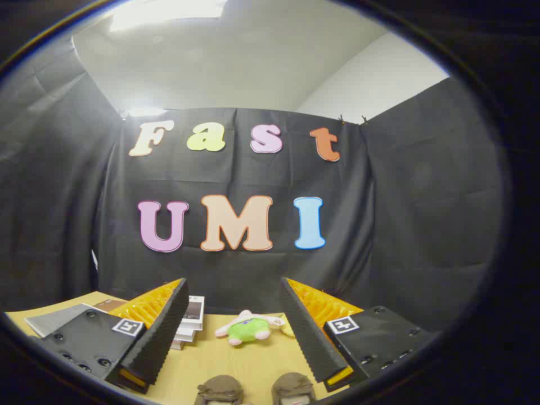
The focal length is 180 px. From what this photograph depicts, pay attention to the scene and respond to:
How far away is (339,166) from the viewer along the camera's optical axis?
111.6 cm

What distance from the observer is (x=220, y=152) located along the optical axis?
102.0 centimetres

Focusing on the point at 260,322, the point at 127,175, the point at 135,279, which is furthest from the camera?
the point at 127,175

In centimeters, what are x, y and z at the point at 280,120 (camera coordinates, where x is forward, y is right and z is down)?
(115.7, 9.2, -64.2)

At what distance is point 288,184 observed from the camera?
1.029 meters

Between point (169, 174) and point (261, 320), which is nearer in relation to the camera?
point (261, 320)

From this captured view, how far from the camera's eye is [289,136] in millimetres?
1123

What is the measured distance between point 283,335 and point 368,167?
117.3cm

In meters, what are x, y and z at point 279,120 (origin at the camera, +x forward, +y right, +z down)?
(1.158, 0.089, -0.648)

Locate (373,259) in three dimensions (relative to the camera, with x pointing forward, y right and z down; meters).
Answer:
(0.970, 0.663, 0.384)

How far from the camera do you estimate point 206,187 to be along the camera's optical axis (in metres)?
0.954

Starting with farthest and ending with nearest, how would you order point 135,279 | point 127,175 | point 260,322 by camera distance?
1. point 127,175
2. point 135,279
3. point 260,322

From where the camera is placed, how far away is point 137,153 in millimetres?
930

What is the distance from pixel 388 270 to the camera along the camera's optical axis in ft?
2.729

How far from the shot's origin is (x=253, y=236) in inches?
36.36

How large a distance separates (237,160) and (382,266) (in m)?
1.125

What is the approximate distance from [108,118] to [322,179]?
1.522 m

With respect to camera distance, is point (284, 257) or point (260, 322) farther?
point (284, 257)

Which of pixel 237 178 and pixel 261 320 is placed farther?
pixel 237 178

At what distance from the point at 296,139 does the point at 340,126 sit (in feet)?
1.423

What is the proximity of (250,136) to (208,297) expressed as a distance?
1098mm

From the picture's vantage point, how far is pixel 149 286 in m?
0.758

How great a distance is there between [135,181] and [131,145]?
32.8cm
